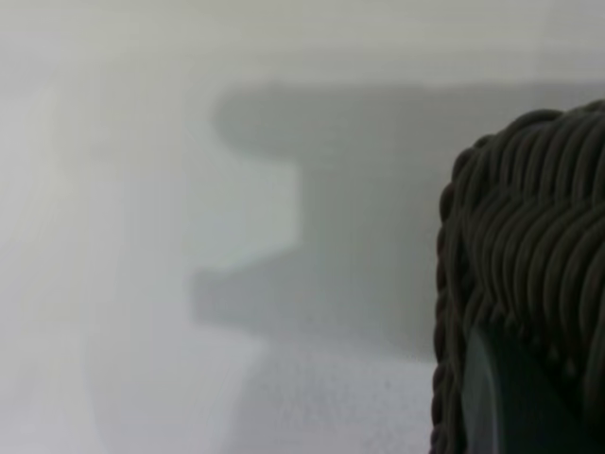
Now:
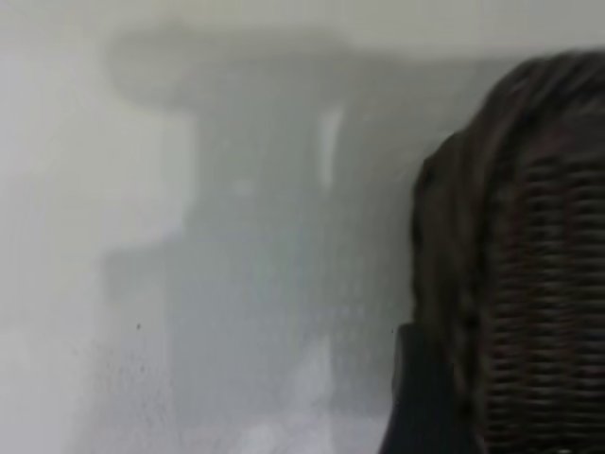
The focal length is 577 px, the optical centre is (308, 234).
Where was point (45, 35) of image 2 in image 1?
[256, 44]
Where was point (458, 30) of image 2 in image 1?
out of view
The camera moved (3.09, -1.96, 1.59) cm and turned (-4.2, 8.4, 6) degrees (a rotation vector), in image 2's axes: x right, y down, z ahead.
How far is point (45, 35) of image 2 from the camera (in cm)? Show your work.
In image 1: (256, 44)
Lens distortion: small
With the camera's turn undone = (256, 44) rotated by (4.2, -8.4, -6) degrees = (143, 1)
Shift in x = 143 - 45 = 98 px
Pixels from centre = 143 - 308 = -165 px
Depth = (focal length * move right - pixels from centre * move ahead) / shift = (577 * 3.09 - (-165) * 1.59) / 98 = (1782.93 - (-262.35)) / 98 = 2045.28 / 98 = 20.9 cm
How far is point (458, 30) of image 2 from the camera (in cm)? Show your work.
In image 1: out of view, so can't triangulate
Estimated depth ~ 24.1 cm
